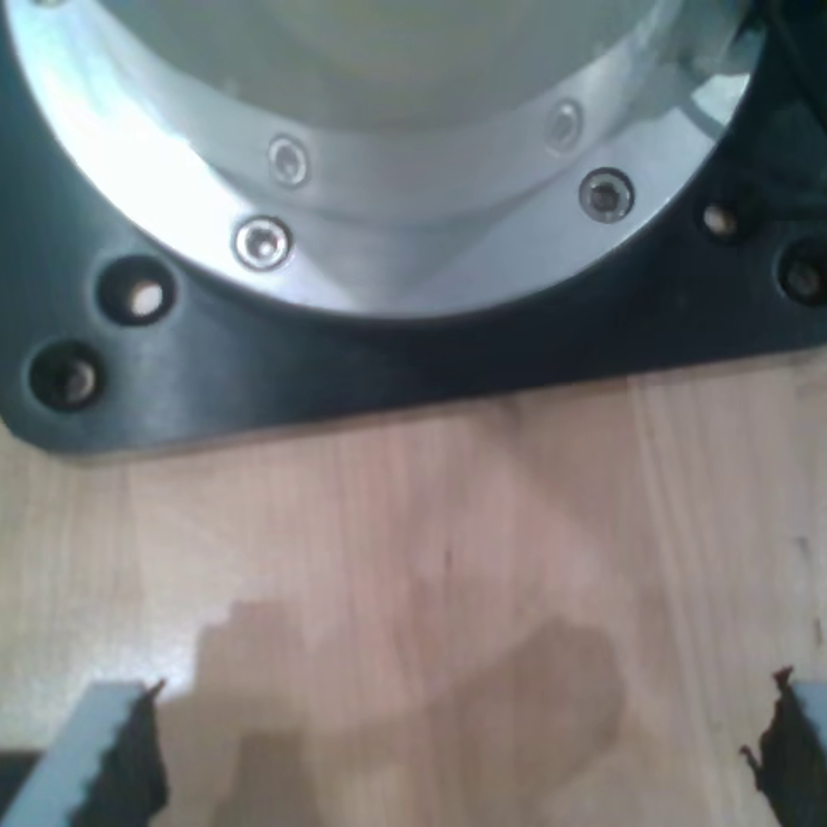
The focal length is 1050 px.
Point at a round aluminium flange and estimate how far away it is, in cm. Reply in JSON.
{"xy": [422, 197], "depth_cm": 11.9}
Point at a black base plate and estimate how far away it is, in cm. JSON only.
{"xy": [231, 362], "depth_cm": 17.2}
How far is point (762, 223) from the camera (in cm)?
17.9
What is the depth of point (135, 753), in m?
0.118
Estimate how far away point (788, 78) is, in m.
0.164
